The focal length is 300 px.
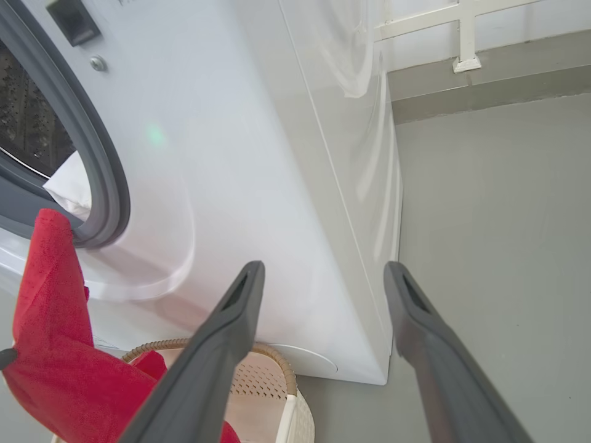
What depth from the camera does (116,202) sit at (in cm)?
26.5

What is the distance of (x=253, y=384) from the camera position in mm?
432

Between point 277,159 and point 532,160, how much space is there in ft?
2.187

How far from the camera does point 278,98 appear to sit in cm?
14.6

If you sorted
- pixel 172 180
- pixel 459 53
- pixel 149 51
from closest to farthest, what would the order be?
pixel 149 51 → pixel 172 180 → pixel 459 53

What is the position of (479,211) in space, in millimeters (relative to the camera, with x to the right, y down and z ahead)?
(351, -18, 549)

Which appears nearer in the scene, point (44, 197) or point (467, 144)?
point (44, 197)

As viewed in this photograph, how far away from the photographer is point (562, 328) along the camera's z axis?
0.366 m

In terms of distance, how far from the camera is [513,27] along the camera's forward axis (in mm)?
780

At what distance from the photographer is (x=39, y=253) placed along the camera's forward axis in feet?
0.832

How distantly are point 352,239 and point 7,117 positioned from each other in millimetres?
493

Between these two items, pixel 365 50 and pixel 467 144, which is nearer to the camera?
pixel 365 50

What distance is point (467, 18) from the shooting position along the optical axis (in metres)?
0.736

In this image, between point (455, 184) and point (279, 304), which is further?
point (455, 184)

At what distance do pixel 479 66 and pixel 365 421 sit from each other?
35.64 inches

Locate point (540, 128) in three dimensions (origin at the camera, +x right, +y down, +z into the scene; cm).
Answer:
(56.4, -21.3, 64.1)

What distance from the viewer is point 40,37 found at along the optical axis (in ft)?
0.555

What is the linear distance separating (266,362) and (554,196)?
574 mm

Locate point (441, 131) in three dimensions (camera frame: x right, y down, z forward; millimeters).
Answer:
(384, -236, 764)

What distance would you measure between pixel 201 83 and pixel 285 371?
293 millimetres

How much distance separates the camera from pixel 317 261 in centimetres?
21.8

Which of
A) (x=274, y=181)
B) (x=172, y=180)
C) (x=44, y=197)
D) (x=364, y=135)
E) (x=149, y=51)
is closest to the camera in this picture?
(x=149, y=51)

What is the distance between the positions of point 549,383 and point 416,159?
52.1 centimetres
